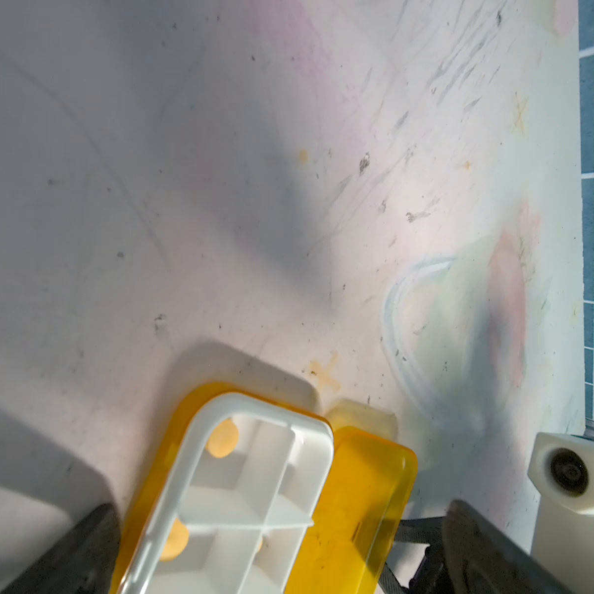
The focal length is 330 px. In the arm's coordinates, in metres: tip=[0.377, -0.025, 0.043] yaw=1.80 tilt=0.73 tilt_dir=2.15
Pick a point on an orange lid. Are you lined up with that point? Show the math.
Orange lid: at (355, 508)
Spot straight below the gripper: (228, 457)
Error right in the image ≈ 0.052 m
Error up in the image ≈ -0.038 m
Image right, in the arm's axes = (cos(yaw), sin(yaw)) = (cos(1.80), sin(1.80)) = (-0.227, 0.974)
Image up, in the arm's axes = (-sin(yaw), cos(yaw)) = (-0.974, -0.227)
Move = error right * image right + error up * image up = 0.052 * (-0.227, 0.974) + (-0.038) * (-0.974, -0.227) = (0.025, 0.059) m
Target = tip + move = (0.377, -0.025) + (0.025, 0.059) = (0.402, 0.034) m
Length of the move = sqrt(0.025^2 + 0.059^2) = 0.064 m
Lined up (within 0.02 m)? 0.064 >= 0.02, so no
